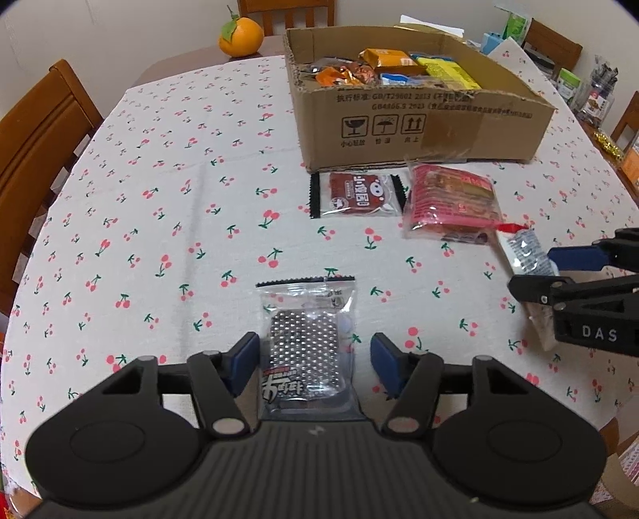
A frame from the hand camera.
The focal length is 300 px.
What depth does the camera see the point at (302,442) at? 5.5cm.
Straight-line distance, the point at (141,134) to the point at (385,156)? 29.0cm.
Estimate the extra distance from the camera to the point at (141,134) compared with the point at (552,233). 9.1cm.
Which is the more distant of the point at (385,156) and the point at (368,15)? The point at (368,15).
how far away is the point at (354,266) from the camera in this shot 19.2cm.
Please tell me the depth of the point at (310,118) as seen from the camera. 19.0cm.
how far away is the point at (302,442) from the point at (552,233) 27.1cm.
